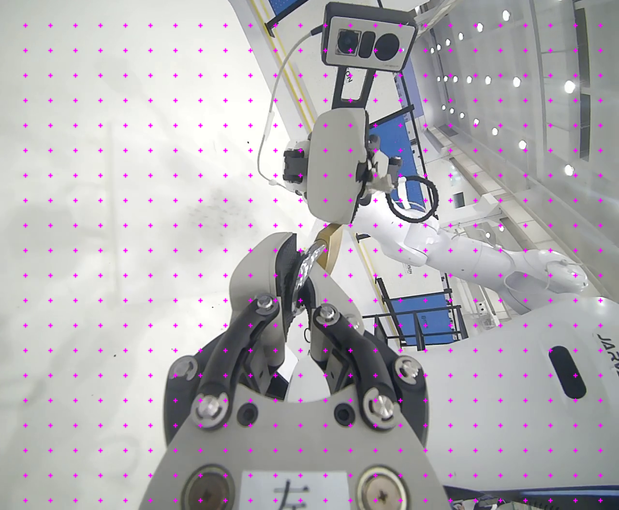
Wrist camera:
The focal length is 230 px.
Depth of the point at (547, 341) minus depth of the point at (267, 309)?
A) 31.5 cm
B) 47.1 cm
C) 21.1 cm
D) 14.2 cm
C) 21.1 cm

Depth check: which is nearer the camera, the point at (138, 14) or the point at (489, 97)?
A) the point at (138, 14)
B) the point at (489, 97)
A) the point at (138, 14)

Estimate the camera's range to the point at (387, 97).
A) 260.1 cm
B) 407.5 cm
A) 260.1 cm

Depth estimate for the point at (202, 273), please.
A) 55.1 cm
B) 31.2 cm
B) 31.2 cm

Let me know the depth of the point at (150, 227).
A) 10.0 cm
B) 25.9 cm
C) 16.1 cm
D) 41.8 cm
B) 25.9 cm

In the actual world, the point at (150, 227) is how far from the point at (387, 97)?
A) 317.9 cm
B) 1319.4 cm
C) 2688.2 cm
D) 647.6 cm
A) 317.9 cm

